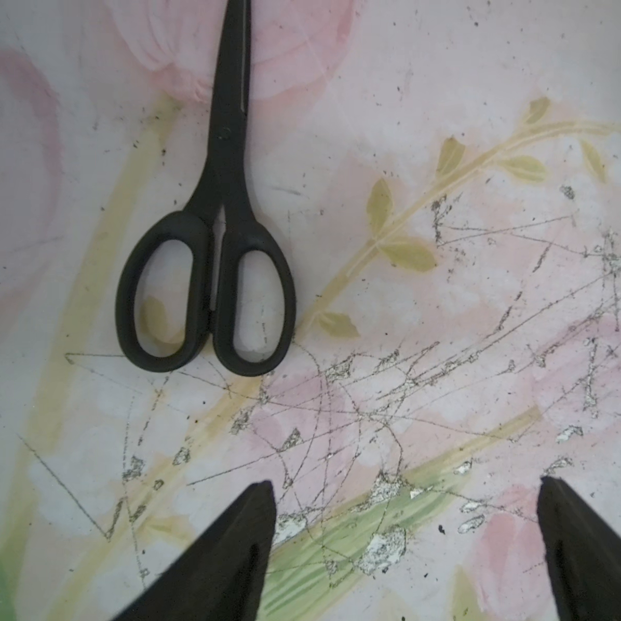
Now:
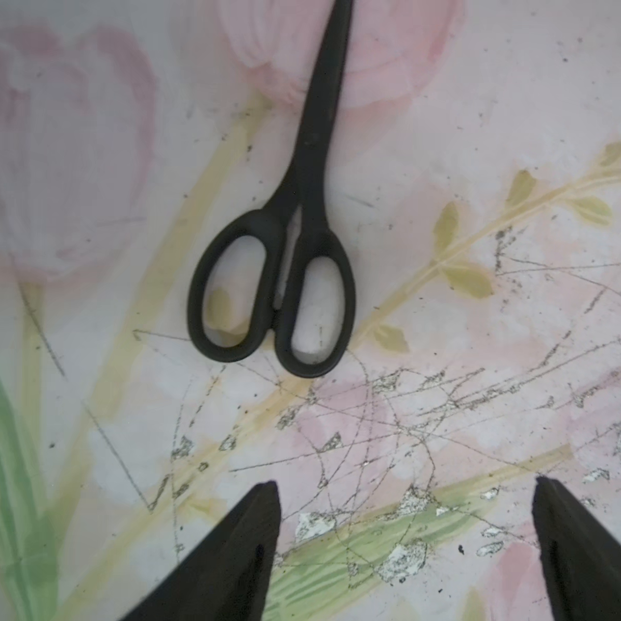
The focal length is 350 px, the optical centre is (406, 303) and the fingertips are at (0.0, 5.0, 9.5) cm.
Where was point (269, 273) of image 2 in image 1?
[198, 275]
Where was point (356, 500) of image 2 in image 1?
[325, 495]
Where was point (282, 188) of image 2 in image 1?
[200, 188]
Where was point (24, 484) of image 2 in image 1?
out of view
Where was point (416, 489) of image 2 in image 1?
[386, 474]
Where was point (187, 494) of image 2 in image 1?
[145, 515]
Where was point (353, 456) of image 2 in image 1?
[316, 450]
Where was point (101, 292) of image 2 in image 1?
[25, 319]
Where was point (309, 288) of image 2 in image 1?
[245, 285]
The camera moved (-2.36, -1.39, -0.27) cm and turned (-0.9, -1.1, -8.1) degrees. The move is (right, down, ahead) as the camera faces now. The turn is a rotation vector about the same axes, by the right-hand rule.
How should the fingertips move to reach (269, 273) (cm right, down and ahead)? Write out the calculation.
Same point in image 1: (198, 275)
Lens distortion: small
With the camera's turn undone = (198, 275) rotated by (0.9, 1.1, 8.1) degrees = (213, 241)
Shift in x = 213 - 269 = -56 px
Pixels from centre = 213 - 406 = -193 px
Depth = (focal length * move right - pixels from centre * move ahead) / shift = (350 * (-2.36) - (-193) * (-0.27)) / (-56) = (-826 - 52.11) / (-56) = -878.11 / (-56) = 15.7 cm
Right of the camera = (x - centre x) * depth / focal length = (269 - 406) * 15.7 / 350 = -6.1 cm
Down from the camera = (y - centre y) * depth / focal length = (273 - 303) * 15.7 / 350 = -1.3 cm
Offset = (right, down, depth) - fingertips = (-6.1, -1.3, 15.7) - (0.0, 5.0, 9.5) = (-6.1, -6.3, 6.2) cm
If I closed now, would that point be between the fingertips? no
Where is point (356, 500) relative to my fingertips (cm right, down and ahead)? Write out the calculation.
Same point in image 1: (325, 495)
Lens distortion: small
With the camera's turn undone = (325, 495) rotated by (0.9, 1.1, 8.1) degrees = (307, 474)
Shift in x = 307 - 356 = -49 px
Pixels from centre = 307 - 406 = -99 px
Depth = (focal length * move right - pixels from centre * move ahead) / shift = (350 * (-2.36) - (-99) * (-0.27)) / (-49) = (-826 - 26.73) / (-49) = -852.73 / (-49) = 17.4 cm
Right of the camera ≈ -2.4 cm
Down from the camera ≈ 9.2 cm
Offset = (right, down, depth) - fingertips = (-2.4, 9.2, 17.4) - (0.0, 5.0, 9.5) = (-2.4, 4.2, 7.9) cm
If I closed now, would that point be between the fingertips? no
